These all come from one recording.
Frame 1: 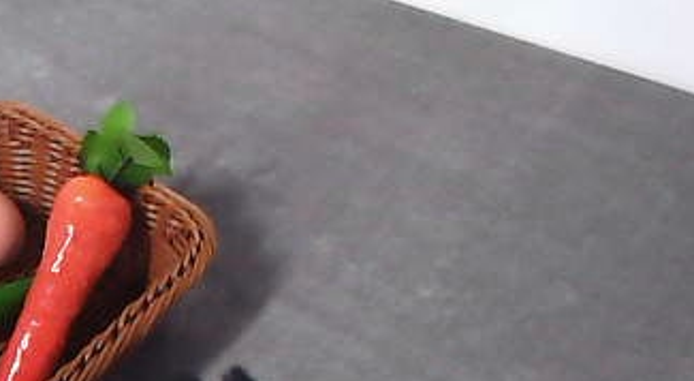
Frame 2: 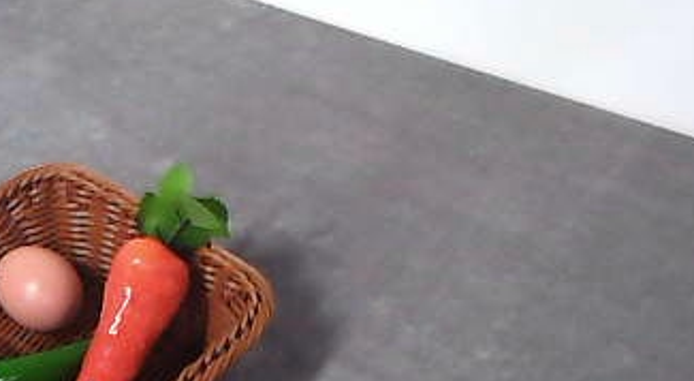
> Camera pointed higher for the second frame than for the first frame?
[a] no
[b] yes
[b]
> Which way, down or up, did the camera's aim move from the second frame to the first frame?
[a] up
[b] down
[b]
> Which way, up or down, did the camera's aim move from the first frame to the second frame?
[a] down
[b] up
[b]
